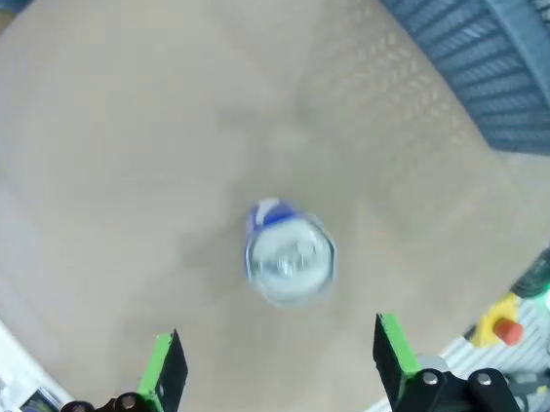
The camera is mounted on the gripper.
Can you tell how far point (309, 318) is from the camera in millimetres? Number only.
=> 330
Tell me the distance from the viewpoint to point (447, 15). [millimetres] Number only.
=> 234
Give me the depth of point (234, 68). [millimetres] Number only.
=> 299
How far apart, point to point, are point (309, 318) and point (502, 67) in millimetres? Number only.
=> 285
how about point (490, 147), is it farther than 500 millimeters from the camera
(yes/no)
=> no
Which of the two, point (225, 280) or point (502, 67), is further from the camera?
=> point (225, 280)
